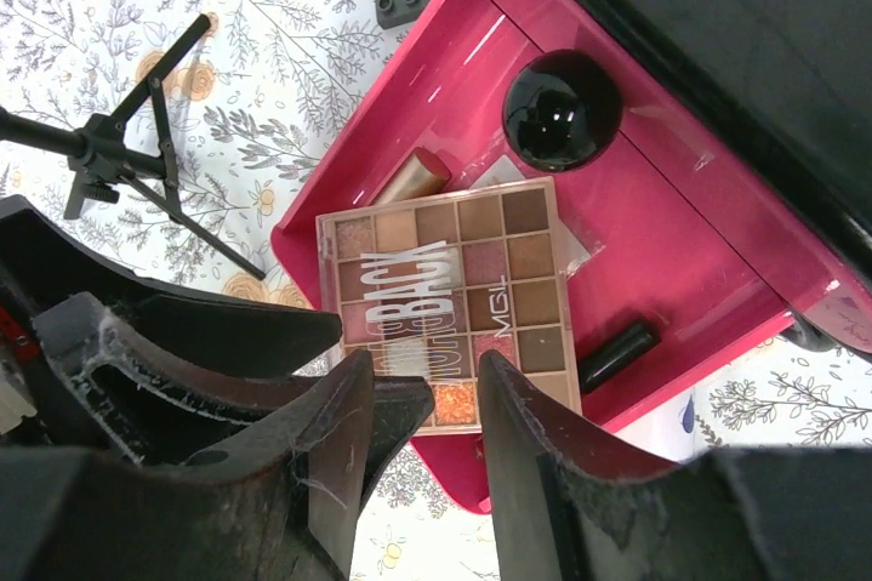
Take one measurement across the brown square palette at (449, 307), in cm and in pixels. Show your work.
Physical size ≈ 10.0 cm
Edges: (432, 197), (469, 430)
Size in pixels = √((469 - 432)² + (430 - 197)²) = 236 px
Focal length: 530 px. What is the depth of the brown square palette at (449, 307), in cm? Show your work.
Distance = focal length · physical size / size in pixels = 530 · 10.0 / 236 = 22.5 cm
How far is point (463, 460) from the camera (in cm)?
24.5
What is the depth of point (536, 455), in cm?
7.3
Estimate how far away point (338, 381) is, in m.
0.114
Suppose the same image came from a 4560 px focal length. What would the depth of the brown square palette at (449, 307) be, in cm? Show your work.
Distance = focal length · physical size / size in pixels = 4560 · 10.0 / 236 = 193.2 cm
